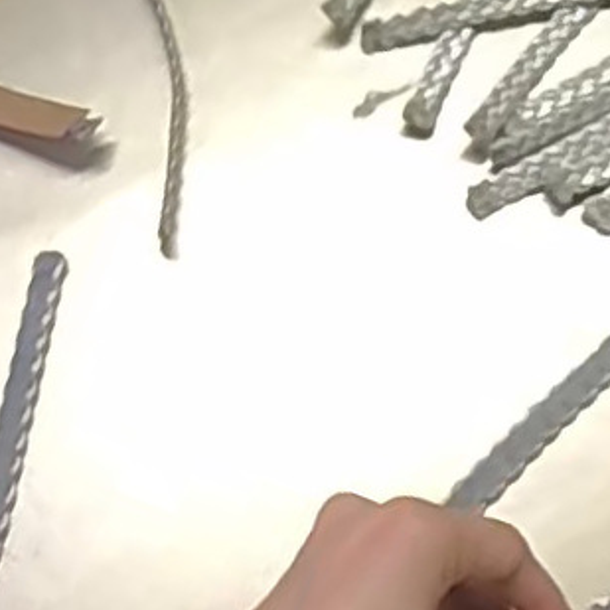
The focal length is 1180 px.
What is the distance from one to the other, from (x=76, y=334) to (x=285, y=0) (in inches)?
6.47

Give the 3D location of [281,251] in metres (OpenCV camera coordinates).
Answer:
(-0.009, -0.020, 0.444)

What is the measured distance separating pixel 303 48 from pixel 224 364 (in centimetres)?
13.7

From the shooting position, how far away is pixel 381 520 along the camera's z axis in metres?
0.329

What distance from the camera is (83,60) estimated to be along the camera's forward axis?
1.571ft

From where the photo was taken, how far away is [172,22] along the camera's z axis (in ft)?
1.563

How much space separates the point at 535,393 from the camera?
41.7cm

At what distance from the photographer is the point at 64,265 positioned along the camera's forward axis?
44.2 cm

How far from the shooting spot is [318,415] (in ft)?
1.377

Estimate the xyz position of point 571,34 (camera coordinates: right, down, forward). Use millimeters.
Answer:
(107, -109, 465)

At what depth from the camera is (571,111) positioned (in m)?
0.450

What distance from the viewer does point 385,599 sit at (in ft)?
1.043

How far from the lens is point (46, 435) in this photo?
42.1 cm

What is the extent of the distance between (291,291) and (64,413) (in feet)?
0.305

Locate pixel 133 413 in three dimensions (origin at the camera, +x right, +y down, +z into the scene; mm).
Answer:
(-61, 38, 424)

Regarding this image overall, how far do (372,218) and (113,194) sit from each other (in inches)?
3.94
